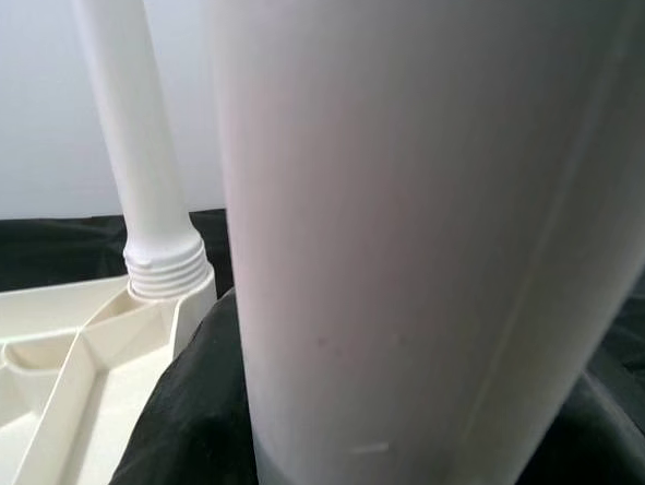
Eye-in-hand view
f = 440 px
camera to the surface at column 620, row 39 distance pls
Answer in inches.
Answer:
around 1.6 inches
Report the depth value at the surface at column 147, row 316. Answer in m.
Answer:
around 0.270 metres
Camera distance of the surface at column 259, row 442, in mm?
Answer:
around 61 millimetres
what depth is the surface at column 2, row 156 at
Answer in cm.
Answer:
around 37.7 centimetres
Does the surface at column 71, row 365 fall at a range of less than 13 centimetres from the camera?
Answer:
no
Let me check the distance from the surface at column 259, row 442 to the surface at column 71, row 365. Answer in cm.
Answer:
around 21.6 centimetres
